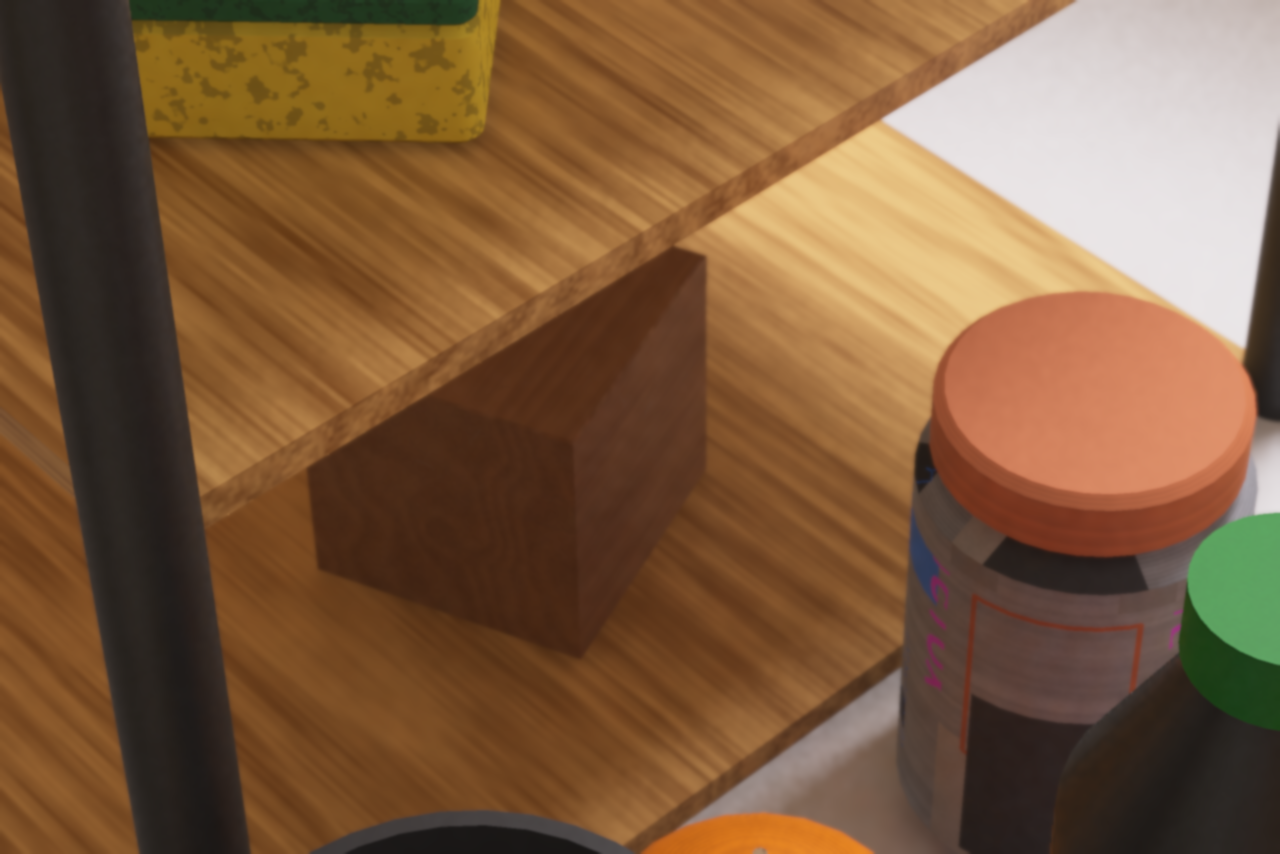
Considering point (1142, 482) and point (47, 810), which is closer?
point (1142, 482)

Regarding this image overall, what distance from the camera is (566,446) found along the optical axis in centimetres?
62.7

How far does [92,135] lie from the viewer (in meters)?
0.43

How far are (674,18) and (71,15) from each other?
18.1 cm

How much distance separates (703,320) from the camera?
0.68 meters

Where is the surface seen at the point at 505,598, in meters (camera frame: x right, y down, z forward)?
(-0.027, 0.034, 0.665)

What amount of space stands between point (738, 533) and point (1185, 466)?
147 mm

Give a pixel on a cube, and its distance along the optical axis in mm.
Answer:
(534,466), 635 mm

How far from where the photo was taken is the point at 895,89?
56.5 centimetres

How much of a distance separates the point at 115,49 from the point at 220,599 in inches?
10.76

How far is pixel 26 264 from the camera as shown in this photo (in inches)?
20.90

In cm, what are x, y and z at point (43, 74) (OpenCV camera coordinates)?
(-7.5, -4.4, 41.9)

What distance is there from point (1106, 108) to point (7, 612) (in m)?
0.30

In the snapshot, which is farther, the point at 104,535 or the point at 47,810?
the point at 47,810

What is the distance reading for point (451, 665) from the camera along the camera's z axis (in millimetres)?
667

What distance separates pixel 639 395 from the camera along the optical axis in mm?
653

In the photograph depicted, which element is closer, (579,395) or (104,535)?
(104,535)

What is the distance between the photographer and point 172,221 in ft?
1.77
